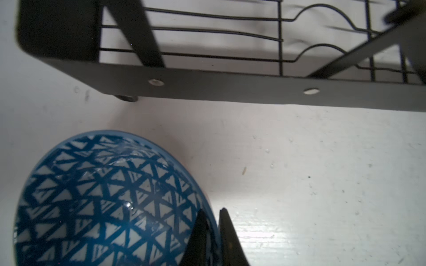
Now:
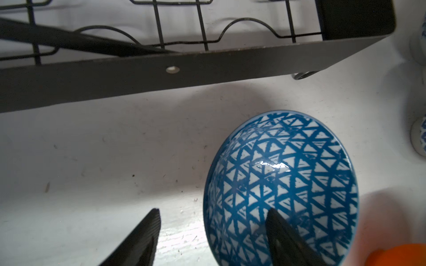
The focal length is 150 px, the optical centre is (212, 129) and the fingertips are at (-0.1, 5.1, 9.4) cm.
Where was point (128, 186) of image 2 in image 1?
[304, 186]
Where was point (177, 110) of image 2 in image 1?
[350, 126]
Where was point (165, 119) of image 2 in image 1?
[340, 133]
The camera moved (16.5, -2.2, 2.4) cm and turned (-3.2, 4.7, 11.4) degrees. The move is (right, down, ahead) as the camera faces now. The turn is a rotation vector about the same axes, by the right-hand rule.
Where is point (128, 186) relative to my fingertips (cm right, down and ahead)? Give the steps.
In image 1: (304, 186)
Lens distortion: small
Without the rotation = (304, 186) rotated by (3.2, -4.7, -11.4) degrees = (295, 157)
Shift in x = 295 - 128 = 167 px
Pixels from centre = 295 - 212 = 83 px
Depth = (focal length × move right - pixels from centre × move ahead) / shift = (150 × 16.5 - 83 × 2.4) / 167 = (2475 - 199.2) / 167 = 2275.8 / 167 = 13.6 cm
Right of the camera ≈ -7.5 cm
Down from the camera ≈ 4.9 cm
From the fingertips = (right, down, depth) - fingertips = (-7.5, 4.9, 13.6) - (-0.1, 5.1, 9.4) = (-7.4, -0.2, 4.2) cm
Would closing now pinch that exact spot? no
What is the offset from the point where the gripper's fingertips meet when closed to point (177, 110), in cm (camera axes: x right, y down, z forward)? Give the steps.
In image 1: (350, 126)
Lens distortion: small
Without the rotation = (350, 126) rotated by (3.2, -4.7, -11.4) degrees = (326, 94)
Shift in x = 326 - 177 = 149 px
Pixels from centre = 326 - 212 = 114 px
Depth = (focal length × move right - pixels from centre × move ahead) / shift = (150 × 16.5 - 114 × 2.4) / 149 = (2475 - 273.6) / 149 = 2201.4 / 149 = 14.8 cm
Right of the camera = (x - centre x) × depth / focal length = (177 - 212) × 14.8 / 150 = -3.5 cm
Down from the camera = (y - centre y) × depth / focal length = (110 - 129) × 14.8 / 150 = -1.9 cm
From the fingertips = (right, down, depth) - fingertips = (-3.5, -1.9, 14.8) - (-0.1, 5.1, 9.4) = (-3.4, -7.0, 5.4) cm
Would closing now pinch that exact spot? no
